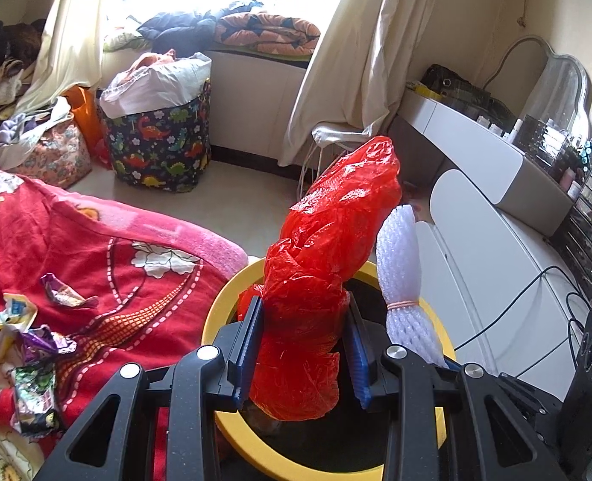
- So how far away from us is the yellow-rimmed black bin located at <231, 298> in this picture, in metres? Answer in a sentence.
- Along the camera's viewing axis, the yellow-rimmed black bin located at <231, 298> is 0.24 m out.
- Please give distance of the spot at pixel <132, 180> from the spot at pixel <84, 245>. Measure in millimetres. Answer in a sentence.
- The Euclidean distance from the spot at pixel <132, 180> to the spot at pixel <84, 245> measures 1023 mm.
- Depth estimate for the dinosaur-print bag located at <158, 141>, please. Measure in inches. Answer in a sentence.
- The z-distance from the camera to the dinosaur-print bag located at <158, 141> is 36 in.
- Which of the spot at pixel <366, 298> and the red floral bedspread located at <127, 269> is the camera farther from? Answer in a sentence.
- Of the spot at pixel <366, 298> and the red floral bedspread located at <127, 269>, the one sitting further away is the spot at pixel <366, 298>.
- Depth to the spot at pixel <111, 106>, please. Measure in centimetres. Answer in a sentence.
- From the viewpoint of this photo, the spot at pixel <111, 106> is 74 cm away.
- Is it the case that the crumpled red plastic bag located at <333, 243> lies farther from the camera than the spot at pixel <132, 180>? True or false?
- False
